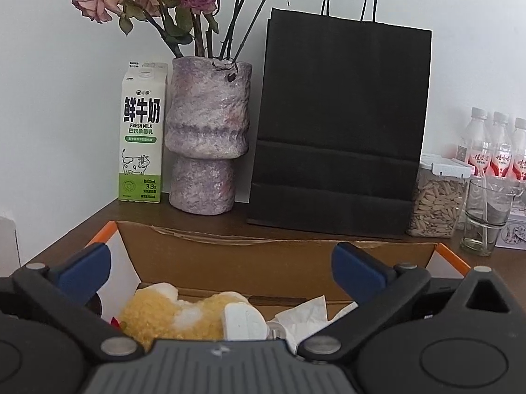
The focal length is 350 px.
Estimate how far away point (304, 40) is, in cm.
48.1
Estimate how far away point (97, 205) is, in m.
0.70
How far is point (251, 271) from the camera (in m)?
0.31
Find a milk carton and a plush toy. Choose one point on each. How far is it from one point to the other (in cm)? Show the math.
Milk carton: at (143, 88), depth ≈ 53.7 cm
Plush toy: at (153, 315), depth ≈ 19.3 cm
Offset in the image plane ≈ 22.4 cm
Depth offset = 53.7 − 19.3 = 34.4 cm
Total distance = √(offset in the image plane² + depth offset²) = √(22.4² + 34.4²) = 41.1 cm
